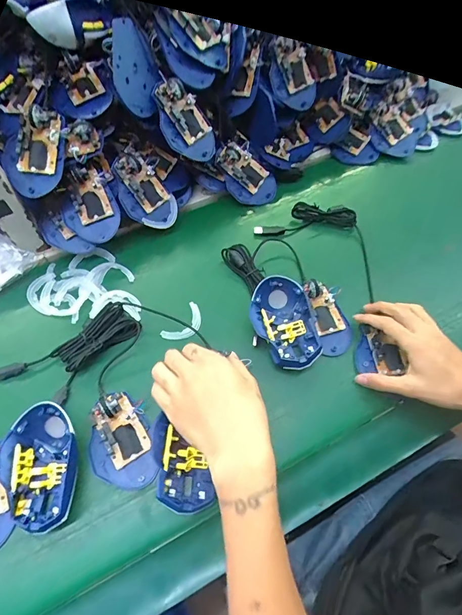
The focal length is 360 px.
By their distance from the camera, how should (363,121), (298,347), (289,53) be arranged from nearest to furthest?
(298,347)
(289,53)
(363,121)

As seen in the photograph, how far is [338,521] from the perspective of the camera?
44.7 centimetres

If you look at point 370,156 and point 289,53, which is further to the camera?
point 370,156

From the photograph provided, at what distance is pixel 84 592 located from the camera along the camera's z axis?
352 millimetres

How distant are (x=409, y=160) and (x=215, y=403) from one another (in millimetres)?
560

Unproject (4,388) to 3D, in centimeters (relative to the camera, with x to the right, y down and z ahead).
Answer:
(-27.3, 9.7, 43.9)

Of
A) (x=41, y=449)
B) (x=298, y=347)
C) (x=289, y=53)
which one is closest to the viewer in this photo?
(x=41, y=449)

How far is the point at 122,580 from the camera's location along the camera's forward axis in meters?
0.355

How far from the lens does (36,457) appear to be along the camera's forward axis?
1.302ft

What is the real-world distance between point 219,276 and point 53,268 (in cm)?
23.7

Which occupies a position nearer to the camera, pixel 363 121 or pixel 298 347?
pixel 298 347

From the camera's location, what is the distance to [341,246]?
1.864ft

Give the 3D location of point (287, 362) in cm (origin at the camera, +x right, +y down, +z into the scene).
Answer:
(6.8, 6.7, 43.9)

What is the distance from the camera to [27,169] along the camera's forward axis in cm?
43.7

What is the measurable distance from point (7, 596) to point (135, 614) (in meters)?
0.127

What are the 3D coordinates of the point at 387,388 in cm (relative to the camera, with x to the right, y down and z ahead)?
(18.4, 9.5, 42.8)

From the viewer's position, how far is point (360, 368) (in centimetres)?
46.5

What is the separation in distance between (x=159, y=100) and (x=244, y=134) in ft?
0.521

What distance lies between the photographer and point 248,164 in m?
0.561

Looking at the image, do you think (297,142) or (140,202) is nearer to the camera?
(140,202)

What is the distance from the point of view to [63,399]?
43.2cm

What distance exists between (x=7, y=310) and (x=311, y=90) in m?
0.553

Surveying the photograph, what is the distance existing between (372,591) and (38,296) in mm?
528
